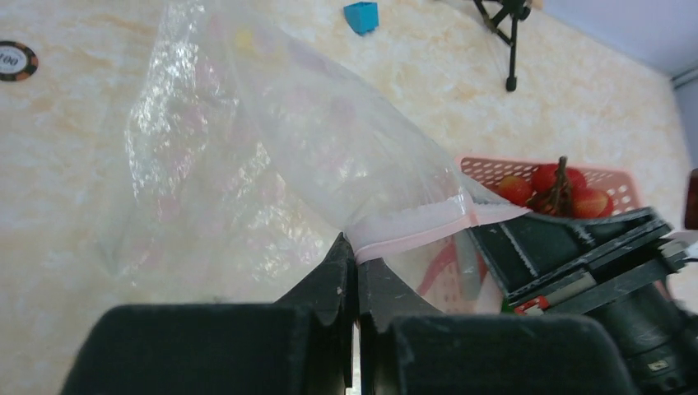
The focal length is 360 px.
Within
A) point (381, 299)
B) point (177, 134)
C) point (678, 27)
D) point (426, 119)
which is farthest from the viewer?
point (678, 27)

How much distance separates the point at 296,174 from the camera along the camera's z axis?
1.177ft

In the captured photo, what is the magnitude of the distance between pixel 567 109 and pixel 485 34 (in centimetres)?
18.7

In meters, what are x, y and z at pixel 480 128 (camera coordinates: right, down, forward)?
(0.177, -0.097, 0.500)

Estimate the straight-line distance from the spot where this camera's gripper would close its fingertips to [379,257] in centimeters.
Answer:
3.3

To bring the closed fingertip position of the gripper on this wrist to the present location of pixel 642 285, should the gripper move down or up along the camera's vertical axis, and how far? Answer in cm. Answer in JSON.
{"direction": "down", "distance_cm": 2.9}

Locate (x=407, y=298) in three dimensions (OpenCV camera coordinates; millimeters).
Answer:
(12, 24, 84)

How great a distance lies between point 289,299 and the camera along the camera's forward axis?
0.272 feet

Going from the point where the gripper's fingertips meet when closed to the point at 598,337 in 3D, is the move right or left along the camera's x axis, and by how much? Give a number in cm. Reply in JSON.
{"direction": "right", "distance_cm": 2.3}

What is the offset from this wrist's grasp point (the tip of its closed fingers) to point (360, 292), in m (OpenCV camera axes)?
(0.002, 0.005, -0.059)

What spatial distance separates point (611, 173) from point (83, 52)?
0.615 meters

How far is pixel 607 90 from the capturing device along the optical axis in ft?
2.152

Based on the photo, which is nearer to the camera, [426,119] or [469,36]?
[426,119]

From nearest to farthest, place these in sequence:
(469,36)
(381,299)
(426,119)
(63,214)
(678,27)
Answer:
(381,299) → (63,214) → (426,119) → (469,36) → (678,27)

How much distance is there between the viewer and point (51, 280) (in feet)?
0.905

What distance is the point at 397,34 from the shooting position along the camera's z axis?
0.495m

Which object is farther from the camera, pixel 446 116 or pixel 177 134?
pixel 446 116

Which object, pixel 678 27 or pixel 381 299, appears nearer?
pixel 381 299

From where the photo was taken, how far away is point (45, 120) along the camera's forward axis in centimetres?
30.6

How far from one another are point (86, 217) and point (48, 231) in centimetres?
2.7

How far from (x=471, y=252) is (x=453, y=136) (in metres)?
0.200

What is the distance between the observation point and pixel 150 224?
0.313 meters

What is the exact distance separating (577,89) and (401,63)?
358 millimetres

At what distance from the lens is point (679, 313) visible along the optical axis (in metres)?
0.199

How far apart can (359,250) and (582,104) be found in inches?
25.76

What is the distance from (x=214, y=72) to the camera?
376 mm

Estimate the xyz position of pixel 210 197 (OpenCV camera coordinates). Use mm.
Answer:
(-138, -1, 339)
